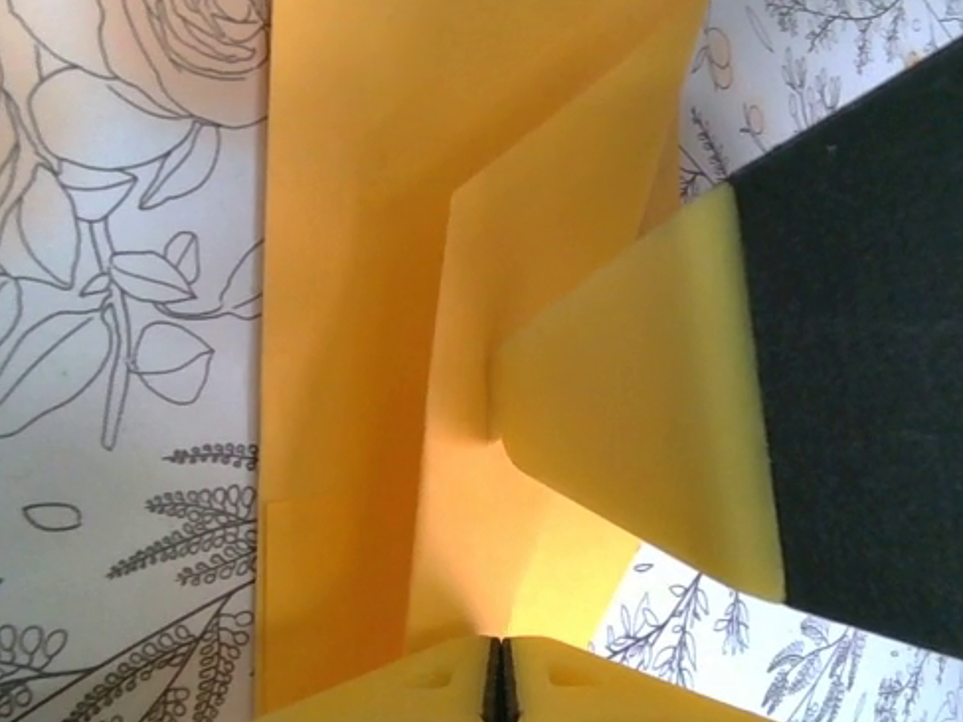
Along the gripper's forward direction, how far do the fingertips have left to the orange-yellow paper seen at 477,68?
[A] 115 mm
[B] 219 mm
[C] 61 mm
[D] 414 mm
C
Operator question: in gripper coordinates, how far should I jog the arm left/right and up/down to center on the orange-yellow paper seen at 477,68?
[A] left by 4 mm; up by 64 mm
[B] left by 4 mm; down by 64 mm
A
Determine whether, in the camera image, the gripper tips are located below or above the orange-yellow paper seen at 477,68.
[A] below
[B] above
A
